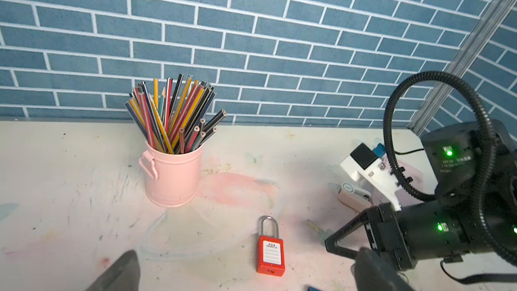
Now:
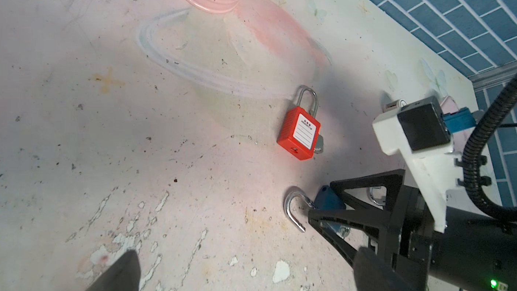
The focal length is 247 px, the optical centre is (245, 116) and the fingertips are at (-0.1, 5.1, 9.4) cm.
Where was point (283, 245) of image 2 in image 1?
out of view
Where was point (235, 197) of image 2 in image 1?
out of view
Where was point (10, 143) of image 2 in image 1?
out of view
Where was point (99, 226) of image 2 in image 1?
out of view
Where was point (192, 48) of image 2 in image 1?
[175, 236]
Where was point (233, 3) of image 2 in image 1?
[194, 191]
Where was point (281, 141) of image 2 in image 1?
[259, 269]
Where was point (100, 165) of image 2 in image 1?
out of view
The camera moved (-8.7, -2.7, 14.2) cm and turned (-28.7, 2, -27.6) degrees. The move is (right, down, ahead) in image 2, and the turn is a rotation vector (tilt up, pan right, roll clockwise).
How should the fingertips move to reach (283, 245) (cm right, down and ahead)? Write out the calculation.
Match in image 1: out of view, so can't triangulate
Depth ≈ 25.6 cm
Right of the camera ≈ 4.0 cm
Down from the camera ≈ 12.4 cm
From the fingertips = (right, down, depth) - fingertips = (4.0, 12.4, 25.6) - (-0.1, 5.1, 9.4) = (4.1, 7.3, 16.2) cm
Between the fingers? no
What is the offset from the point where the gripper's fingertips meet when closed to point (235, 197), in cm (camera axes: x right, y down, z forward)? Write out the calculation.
Match in image 1: out of view, so can't triangulate
Depth ≈ 24.3 cm
Right of the camera ≈ -0.9 cm
Down from the camera ≈ 7.4 cm
From the fingertips = (right, down, depth) - fingertips = (-0.9, 7.4, 24.3) - (-0.1, 5.1, 9.4) = (-0.8, 2.3, 14.9) cm
Between the fingers? no
